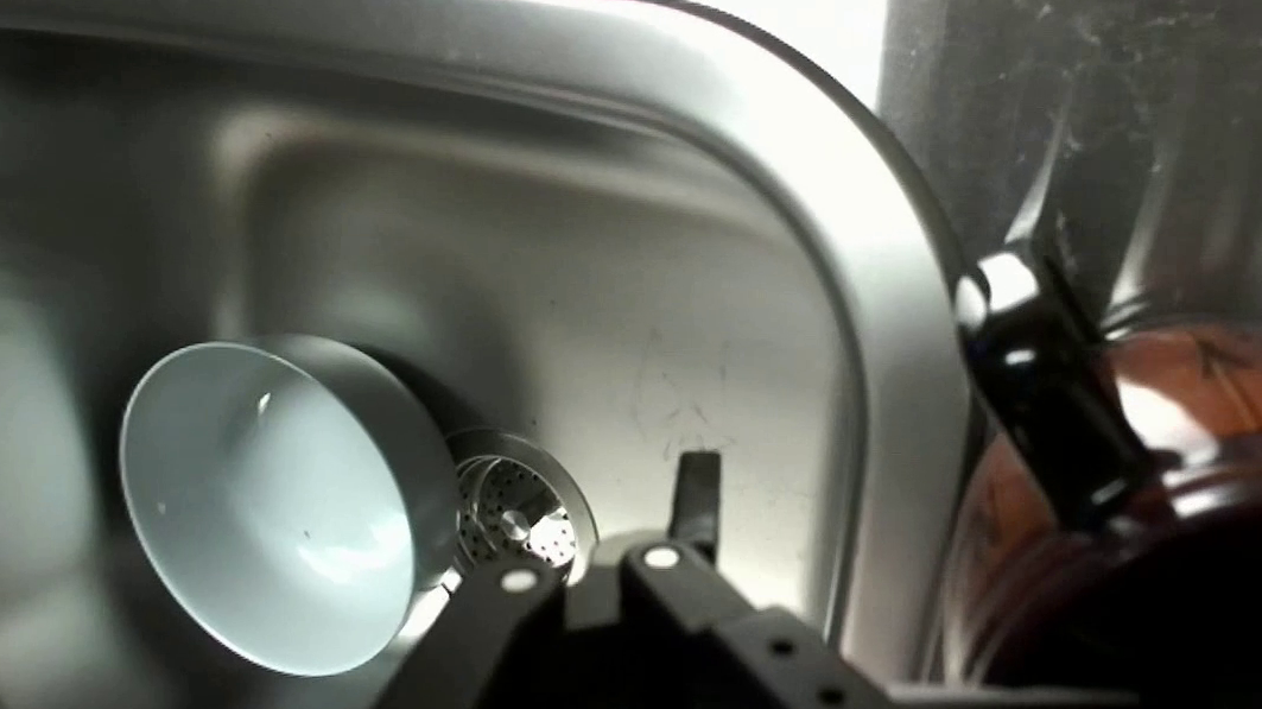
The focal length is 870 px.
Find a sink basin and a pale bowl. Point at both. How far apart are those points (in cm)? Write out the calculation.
Sink basin: at (792, 168), depth ~ 20.7 cm
Pale bowl: at (259, 501), depth ~ 50.0 cm
Gap in the image plane ~ 30.3 cm
Depth gap = 50.0 - 20.7 = 29.3 cm
Total distance = sqrt(gap in the image plane**2 + depth gap**2) = sqrt(30.3**2 + 29.3**2) = 42.1 cm
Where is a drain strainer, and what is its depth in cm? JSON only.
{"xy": [513, 518], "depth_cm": 46.3}
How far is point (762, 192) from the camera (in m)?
0.213
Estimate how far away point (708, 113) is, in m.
0.207
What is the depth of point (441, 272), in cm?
43.3
